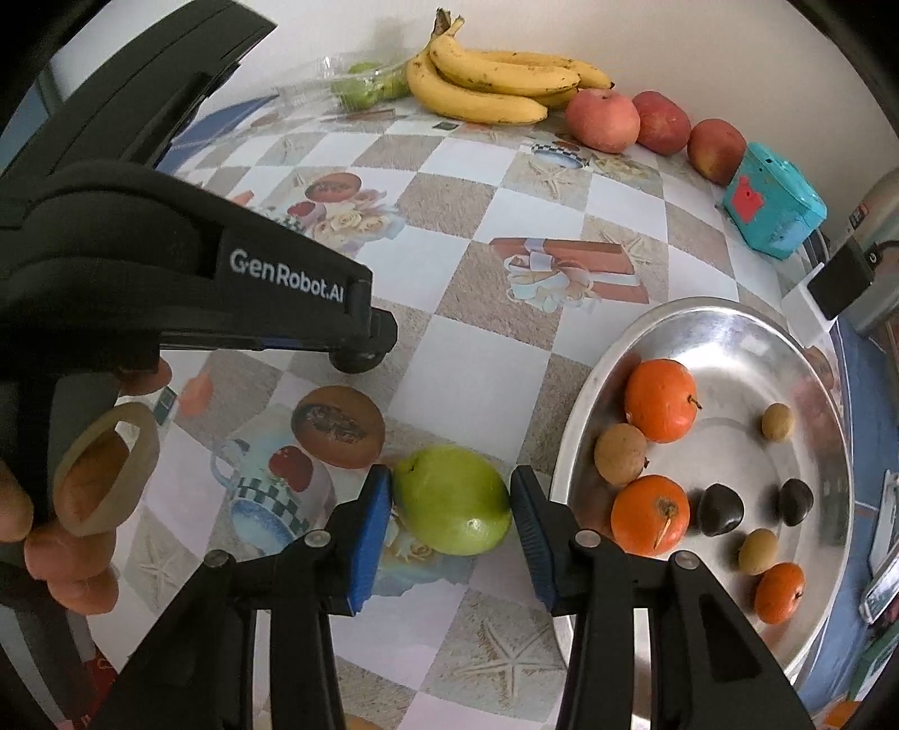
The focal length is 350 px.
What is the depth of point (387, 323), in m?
0.147
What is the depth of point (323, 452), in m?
0.159
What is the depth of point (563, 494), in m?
0.116
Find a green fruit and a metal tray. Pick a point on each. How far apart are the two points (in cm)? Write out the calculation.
Green fruit: at (450, 497), depth ≈ 11.3 cm
Metal tray: at (744, 363), depth ≈ 15.4 cm
Gap in the image plane ≈ 19.0 cm
Depth gap = 15.4 - 11.3 = 4.1 cm
Distance = √(gap in the image plane² + depth gap²) = √(19.0² + 4.1²) = 19.4 cm
